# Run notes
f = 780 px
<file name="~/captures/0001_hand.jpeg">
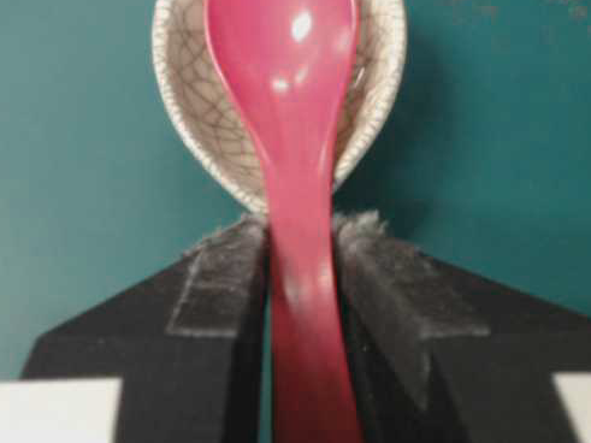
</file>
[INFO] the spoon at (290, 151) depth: 175 millimeters.
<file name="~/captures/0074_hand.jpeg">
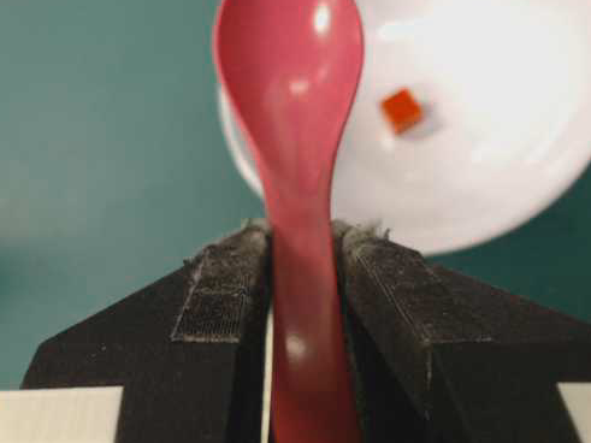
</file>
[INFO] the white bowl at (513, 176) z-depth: 321 millimeters.
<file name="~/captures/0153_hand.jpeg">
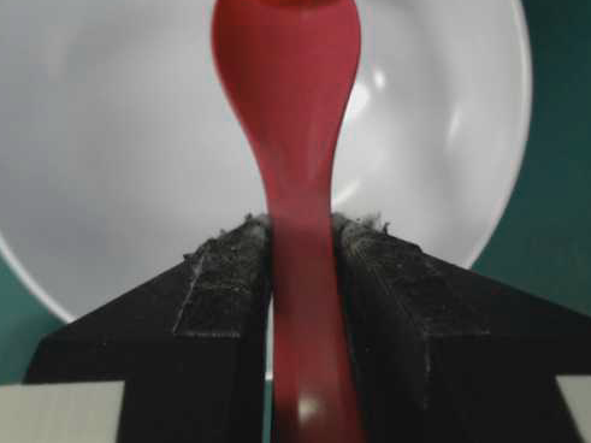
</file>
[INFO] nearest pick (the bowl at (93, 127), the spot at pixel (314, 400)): The spot at pixel (314, 400).
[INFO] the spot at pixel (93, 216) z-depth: 241 millimeters.
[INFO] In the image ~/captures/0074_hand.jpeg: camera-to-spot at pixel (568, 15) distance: 319 millimeters.
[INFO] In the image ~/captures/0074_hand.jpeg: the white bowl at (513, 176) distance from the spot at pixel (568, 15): 68 millimeters.
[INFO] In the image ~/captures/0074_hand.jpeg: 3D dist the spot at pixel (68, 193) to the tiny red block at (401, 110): 172 millimeters.
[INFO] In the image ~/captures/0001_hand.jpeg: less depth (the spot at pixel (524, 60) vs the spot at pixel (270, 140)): The spot at pixel (270, 140).
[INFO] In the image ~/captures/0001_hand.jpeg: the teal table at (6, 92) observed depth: 216 millimeters.
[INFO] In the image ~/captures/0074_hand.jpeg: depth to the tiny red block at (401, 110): 347 millimeters.
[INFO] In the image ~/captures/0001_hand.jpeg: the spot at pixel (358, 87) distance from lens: 191 millimeters.
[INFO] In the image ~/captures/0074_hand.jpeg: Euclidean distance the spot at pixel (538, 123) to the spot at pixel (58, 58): 252 millimeters.
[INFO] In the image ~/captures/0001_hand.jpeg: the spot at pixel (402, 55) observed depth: 182 millimeters.
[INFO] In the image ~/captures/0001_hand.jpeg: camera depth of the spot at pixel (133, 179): 200 millimeters.
